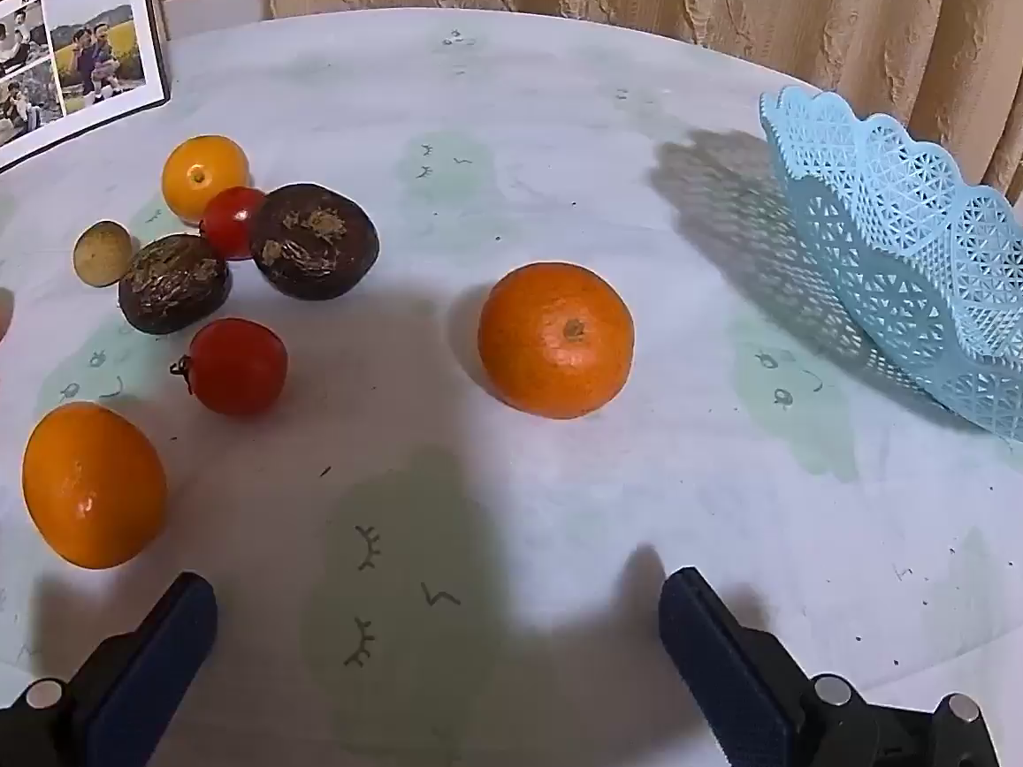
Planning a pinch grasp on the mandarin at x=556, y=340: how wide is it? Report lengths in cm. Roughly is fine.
That'd be about 4 centimetres.
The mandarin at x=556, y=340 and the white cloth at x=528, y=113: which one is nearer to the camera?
Looks like the mandarin.
